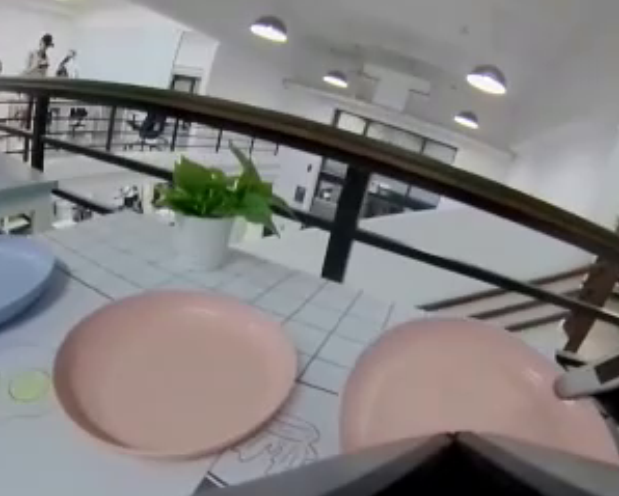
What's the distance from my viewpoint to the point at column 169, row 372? Approximately 338 mm.
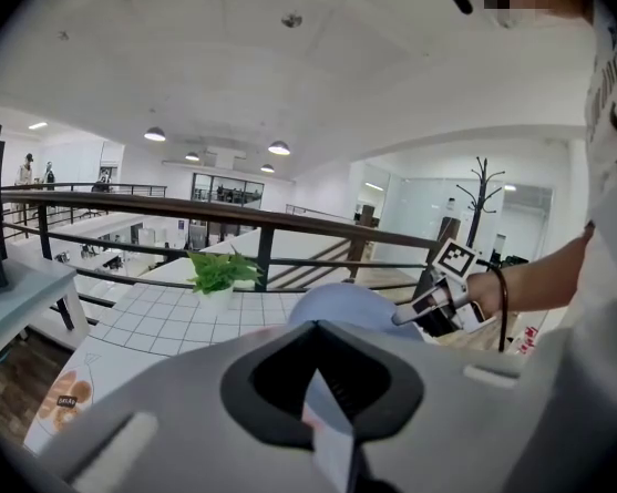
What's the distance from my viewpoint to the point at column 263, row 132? Approximately 4445 mm.
